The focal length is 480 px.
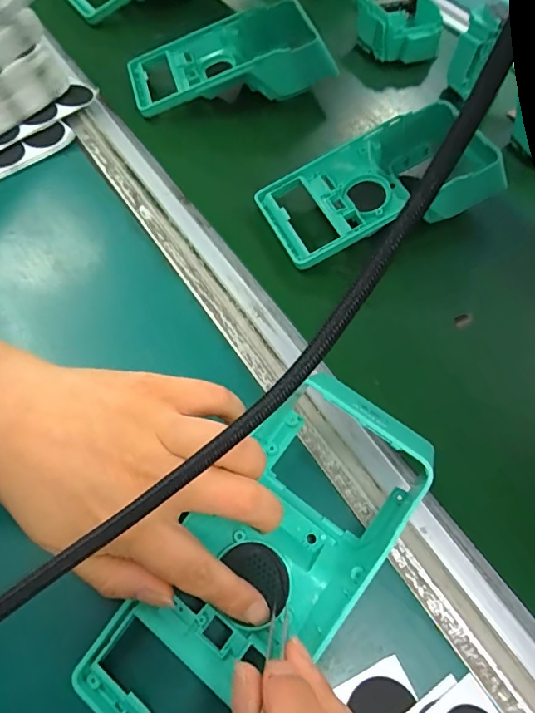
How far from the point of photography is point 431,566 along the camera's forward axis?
0.813 ft

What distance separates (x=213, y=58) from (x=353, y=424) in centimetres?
38.3

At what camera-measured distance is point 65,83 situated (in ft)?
1.35

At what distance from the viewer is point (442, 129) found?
391 mm

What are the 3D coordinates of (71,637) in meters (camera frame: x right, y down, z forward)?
(-0.089, 0.127, 0.215)

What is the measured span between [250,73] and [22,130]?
0.650 feet

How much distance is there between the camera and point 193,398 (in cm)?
21.9

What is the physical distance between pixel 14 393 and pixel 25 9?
349 mm

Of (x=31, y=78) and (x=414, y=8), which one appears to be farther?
(x=414, y=8)

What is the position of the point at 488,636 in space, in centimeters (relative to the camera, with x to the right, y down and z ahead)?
(10.9, 13.8, 23.4)

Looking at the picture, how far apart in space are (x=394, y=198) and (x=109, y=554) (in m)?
0.31

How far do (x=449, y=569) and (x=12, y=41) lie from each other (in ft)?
1.57

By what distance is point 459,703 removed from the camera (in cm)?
21.6

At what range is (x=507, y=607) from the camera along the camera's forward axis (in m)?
0.24

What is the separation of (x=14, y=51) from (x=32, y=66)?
0.02m

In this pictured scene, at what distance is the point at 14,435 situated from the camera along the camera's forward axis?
0.630 ft

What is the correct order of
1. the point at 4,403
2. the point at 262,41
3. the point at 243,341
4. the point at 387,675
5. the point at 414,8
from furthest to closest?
the point at 414,8, the point at 262,41, the point at 243,341, the point at 387,675, the point at 4,403

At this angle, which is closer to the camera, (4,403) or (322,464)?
(4,403)

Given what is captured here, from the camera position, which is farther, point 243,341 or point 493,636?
point 243,341

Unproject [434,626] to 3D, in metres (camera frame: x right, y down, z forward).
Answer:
(0.083, 0.134, 0.236)

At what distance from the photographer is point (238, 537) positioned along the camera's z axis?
226 mm

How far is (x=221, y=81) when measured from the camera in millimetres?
417

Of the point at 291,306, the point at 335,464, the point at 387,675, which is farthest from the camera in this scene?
the point at 291,306
